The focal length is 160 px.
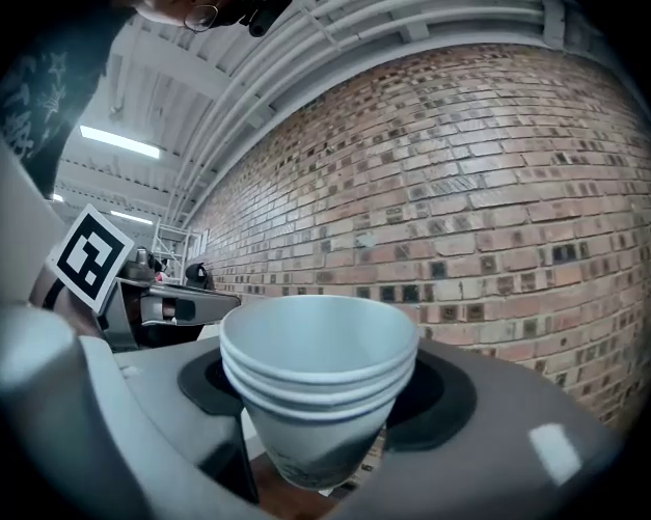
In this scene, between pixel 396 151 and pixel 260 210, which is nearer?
pixel 396 151

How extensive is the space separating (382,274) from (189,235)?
3184mm

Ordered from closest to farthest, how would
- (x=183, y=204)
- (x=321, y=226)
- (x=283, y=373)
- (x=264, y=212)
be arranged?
(x=283, y=373)
(x=321, y=226)
(x=264, y=212)
(x=183, y=204)

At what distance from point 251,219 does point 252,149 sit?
2.806 feet

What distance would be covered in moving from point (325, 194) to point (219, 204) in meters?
1.442

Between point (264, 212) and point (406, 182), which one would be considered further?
point (264, 212)

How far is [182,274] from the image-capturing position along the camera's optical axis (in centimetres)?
211.4

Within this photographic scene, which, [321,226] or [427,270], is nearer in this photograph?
[427,270]

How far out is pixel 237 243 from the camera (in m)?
1.003

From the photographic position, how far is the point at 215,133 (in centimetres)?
111.0

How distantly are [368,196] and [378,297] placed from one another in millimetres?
332

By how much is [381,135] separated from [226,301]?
717 mm

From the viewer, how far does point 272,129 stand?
3.527 feet

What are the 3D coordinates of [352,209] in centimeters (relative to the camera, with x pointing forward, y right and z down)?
(52.8, 9.5, -17.8)

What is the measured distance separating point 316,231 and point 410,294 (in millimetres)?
400

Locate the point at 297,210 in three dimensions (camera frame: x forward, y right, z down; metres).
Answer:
(0.690, -0.128, -0.228)

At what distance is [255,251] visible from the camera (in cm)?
83.8

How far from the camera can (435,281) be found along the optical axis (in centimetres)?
35.7

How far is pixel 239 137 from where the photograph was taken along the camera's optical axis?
1.537m

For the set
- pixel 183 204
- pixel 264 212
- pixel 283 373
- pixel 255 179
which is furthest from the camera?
pixel 183 204

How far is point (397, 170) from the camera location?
1.480ft

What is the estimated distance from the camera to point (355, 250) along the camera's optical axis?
0.501 metres

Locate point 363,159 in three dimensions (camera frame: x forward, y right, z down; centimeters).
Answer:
(53.1, 14.9, -38.7)
